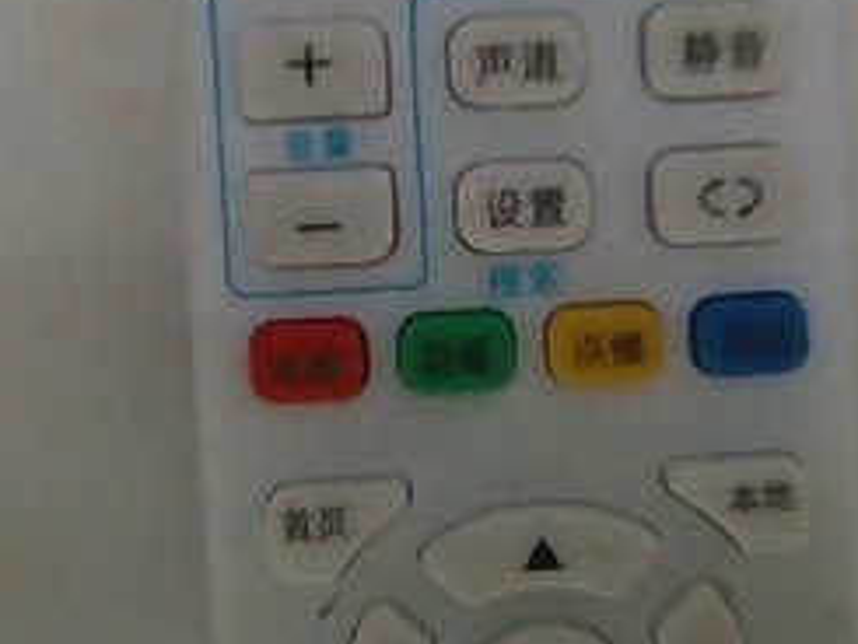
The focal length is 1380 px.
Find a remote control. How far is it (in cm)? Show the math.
Pixel: (516, 386)
Opposite edges: (196, 384), (850, 355)
Size in pixels = sqrt((850 - 196)^2 + (384 - 355)^2) = 655 px
Actual size ≈ 4.5 cm
Depth = focal length * actual size / size in pixels = 1380 * 4.5 / 655 = 9.5 cm
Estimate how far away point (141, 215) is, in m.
0.113
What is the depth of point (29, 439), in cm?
11.5
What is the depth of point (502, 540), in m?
0.094
